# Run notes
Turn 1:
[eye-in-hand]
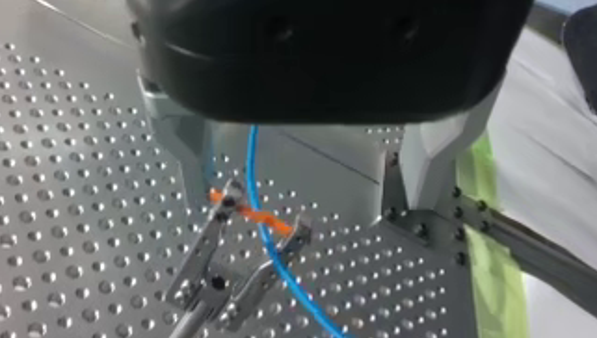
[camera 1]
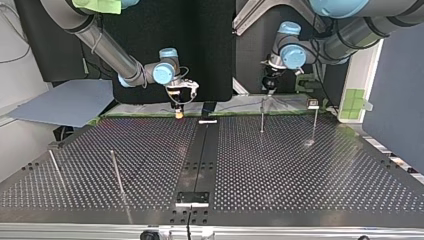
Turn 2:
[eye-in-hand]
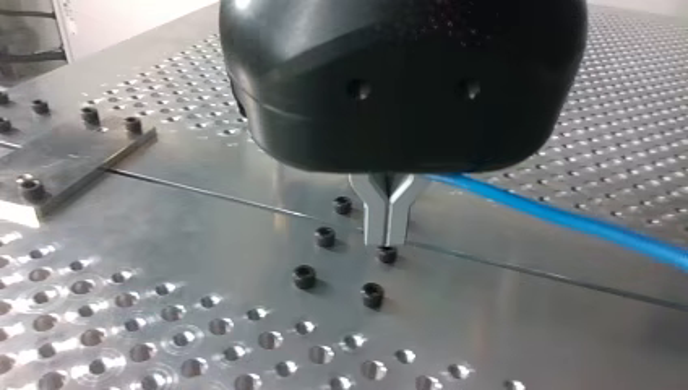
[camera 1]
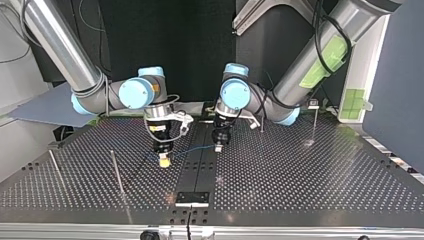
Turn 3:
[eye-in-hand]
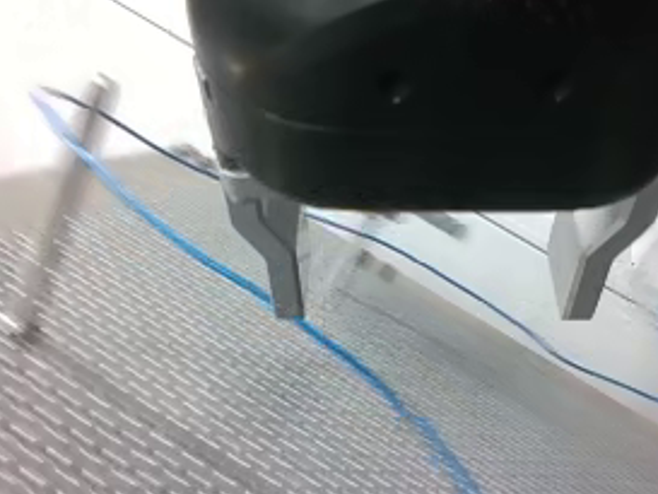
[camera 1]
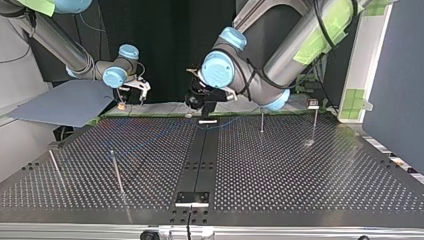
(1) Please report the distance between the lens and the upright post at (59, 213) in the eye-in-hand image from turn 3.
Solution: 0.405 m
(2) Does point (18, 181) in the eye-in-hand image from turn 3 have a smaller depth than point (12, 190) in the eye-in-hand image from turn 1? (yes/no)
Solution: no
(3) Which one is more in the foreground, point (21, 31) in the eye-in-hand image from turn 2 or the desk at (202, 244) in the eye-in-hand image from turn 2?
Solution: the desk at (202, 244) in the eye-in-hand image from turn 2
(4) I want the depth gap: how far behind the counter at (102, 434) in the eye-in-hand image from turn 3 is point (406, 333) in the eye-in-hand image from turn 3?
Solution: 0.314 m
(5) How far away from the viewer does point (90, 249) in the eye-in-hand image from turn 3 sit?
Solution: 0.560 m
